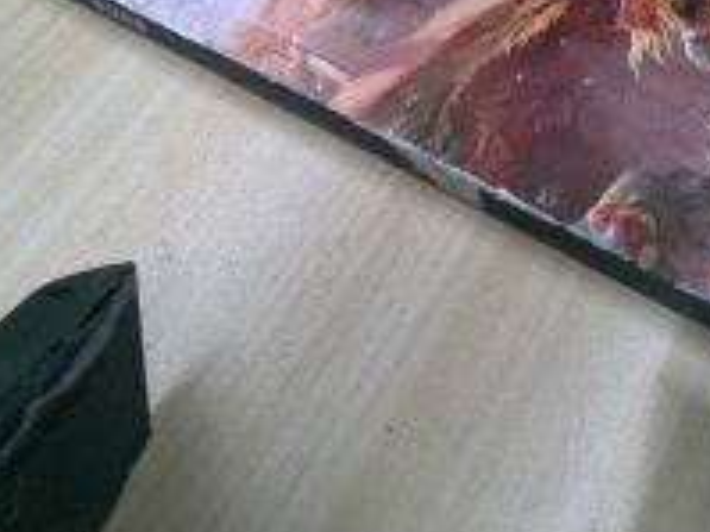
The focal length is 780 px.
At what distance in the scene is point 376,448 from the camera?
0.332 feet

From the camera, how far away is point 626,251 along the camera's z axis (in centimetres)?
11.3

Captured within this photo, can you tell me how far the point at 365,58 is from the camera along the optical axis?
133 mm

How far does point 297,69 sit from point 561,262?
55mm

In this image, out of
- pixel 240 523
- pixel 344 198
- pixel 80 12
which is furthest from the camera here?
pixel 80 12

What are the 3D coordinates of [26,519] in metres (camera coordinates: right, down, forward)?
(-0.028, 0.021, 0.065)

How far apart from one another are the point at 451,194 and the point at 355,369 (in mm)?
34

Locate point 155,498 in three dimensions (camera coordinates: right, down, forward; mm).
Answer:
(-25, 30, 99)

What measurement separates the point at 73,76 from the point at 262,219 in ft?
0.15

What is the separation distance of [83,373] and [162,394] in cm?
3.1

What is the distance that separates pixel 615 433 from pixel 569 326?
0.64 inches

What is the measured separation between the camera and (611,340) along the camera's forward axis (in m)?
0.11

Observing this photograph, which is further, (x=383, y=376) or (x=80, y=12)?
(x=80, y=12)

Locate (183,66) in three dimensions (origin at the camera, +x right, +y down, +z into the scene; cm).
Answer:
(-3.0, -3.5, 13.6)

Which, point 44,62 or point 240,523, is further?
point 44,62

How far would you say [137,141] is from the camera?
128 millimetres

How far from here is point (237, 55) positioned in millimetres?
133

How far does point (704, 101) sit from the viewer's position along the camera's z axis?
12.8cm

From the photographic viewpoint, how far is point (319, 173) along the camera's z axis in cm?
12.4

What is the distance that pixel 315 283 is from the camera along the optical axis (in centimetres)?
11.3

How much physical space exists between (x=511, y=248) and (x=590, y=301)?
14mm

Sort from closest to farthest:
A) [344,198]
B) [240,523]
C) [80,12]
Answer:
[240,523], [344,198], [80,12]

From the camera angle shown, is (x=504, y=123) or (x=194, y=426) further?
(x=504, y=123)
